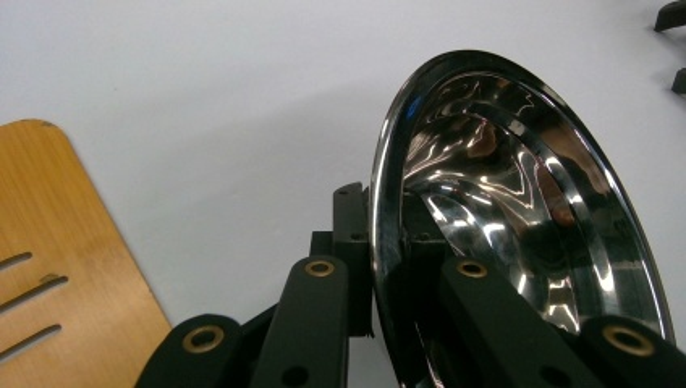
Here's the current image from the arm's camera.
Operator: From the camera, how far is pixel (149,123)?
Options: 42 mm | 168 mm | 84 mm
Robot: 168 mm
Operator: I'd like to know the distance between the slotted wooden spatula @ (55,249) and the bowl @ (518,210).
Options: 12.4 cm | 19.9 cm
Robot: 19.9 cm
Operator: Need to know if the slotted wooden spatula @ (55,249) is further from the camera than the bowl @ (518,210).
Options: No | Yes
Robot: No
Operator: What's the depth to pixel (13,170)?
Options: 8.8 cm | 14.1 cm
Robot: 14.1 cm
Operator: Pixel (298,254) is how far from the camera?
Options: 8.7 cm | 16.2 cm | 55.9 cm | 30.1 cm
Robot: 16.2 cm
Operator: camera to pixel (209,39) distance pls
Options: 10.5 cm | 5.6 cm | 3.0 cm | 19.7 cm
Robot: 19.7 cm
